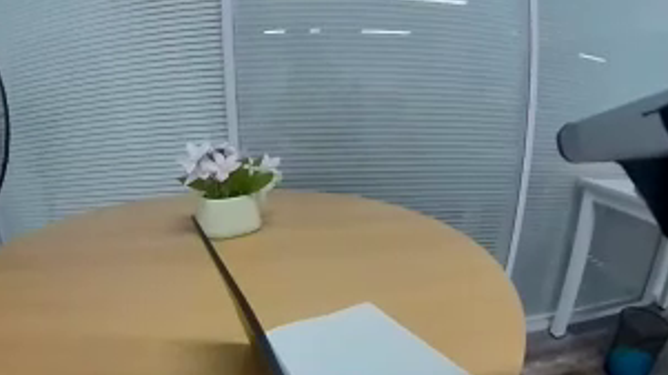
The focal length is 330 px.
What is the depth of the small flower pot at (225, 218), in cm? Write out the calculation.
Actual size ≈ 12.2 cm
Edge pixels: (198, 219), (260, 215)
Apparent size = sqrt((260 - 198)^2 + (219 - 215)^2) = 62 px
Depth = focal length * actual size / apparent size = 330 * 12.2 / 62 = 64.9 cm
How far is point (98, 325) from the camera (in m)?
0.362
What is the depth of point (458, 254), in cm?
54.5
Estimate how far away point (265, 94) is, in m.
1.059
